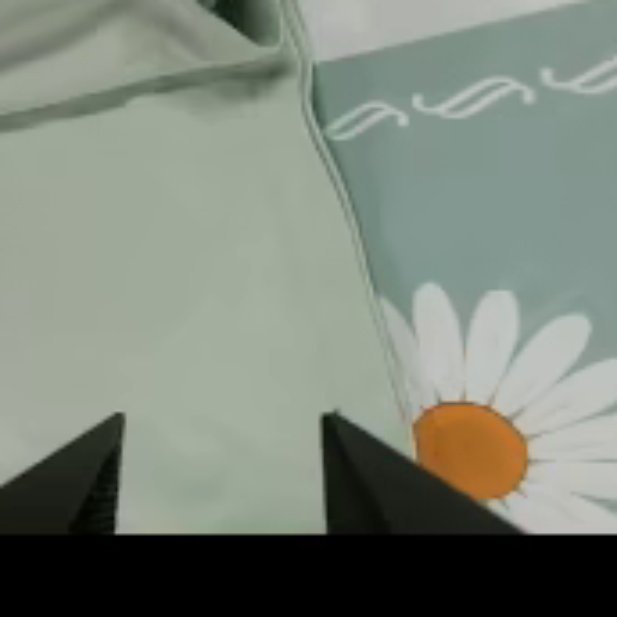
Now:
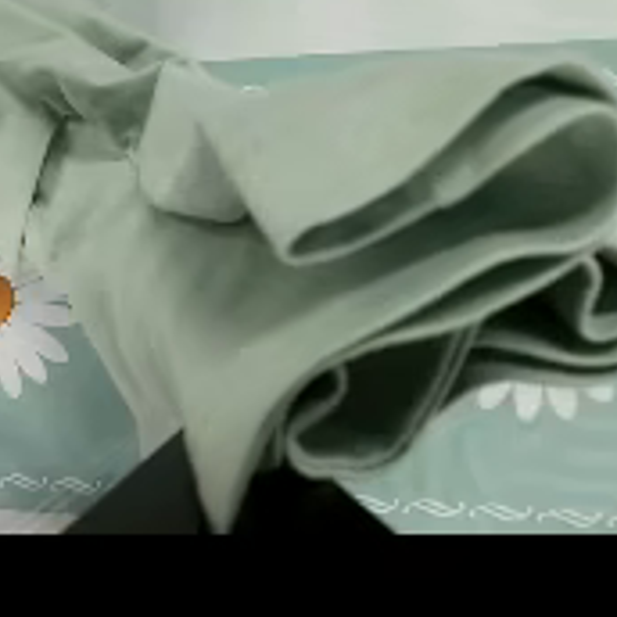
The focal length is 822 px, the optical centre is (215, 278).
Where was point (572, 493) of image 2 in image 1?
out of view
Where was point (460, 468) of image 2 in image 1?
out of view
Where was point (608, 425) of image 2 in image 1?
out of view
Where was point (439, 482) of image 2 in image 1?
out of view
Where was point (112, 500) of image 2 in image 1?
on the gripper
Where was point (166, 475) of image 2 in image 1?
on the gripper
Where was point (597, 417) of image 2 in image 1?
out of view
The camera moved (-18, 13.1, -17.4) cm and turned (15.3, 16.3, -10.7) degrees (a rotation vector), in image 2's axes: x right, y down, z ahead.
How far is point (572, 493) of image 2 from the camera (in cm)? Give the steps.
Same point in image 1: out of view, so can't triangulate
Depth ~ 44.5 cm
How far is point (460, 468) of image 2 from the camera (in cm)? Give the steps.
Same point in image 1: out of view, so can't triangulate
Depth ~ 45.5 cm
